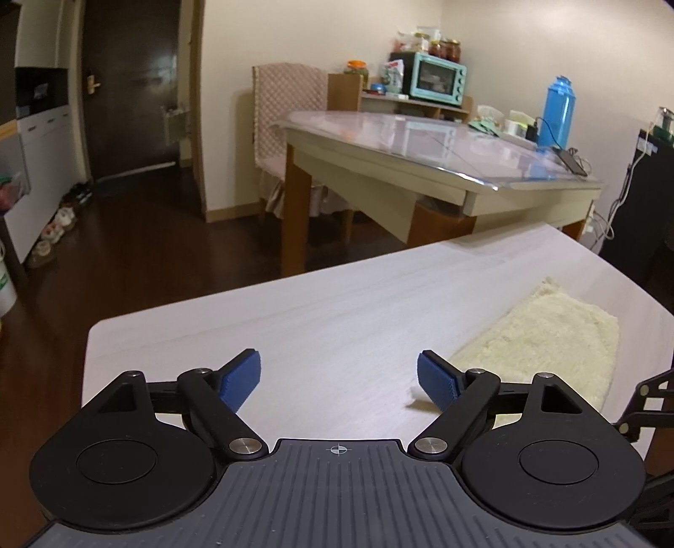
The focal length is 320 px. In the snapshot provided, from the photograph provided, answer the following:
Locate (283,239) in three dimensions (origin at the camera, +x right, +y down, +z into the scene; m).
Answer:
(-0.206, -0.137, 1.162)

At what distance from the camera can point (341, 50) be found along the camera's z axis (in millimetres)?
1499

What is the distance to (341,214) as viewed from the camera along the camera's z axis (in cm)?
181.0

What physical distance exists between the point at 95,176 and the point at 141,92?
93.5 centimetres

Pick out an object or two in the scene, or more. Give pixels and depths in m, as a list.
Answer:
- white table [295,321]: 0.288 m

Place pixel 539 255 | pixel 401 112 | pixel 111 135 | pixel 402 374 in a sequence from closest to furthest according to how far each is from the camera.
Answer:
pixel 402 374
pixel 539 255
pixel 401 112
pixel 111 135

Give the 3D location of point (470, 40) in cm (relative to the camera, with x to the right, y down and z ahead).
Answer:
(86.9, -154.6, 150.2)

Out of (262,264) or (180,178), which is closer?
(262,264)

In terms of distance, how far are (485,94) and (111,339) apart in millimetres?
2119

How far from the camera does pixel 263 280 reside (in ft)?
4.60

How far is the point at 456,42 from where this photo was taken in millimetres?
1492

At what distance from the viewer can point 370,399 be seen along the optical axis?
22.3cm

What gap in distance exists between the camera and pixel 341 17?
1.38 m

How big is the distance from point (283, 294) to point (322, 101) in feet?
5.21

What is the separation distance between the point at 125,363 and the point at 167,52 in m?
3.10

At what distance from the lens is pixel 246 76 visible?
54.72 inches

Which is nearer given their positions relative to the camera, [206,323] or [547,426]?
[547,426]

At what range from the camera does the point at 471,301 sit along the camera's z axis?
0.33 m
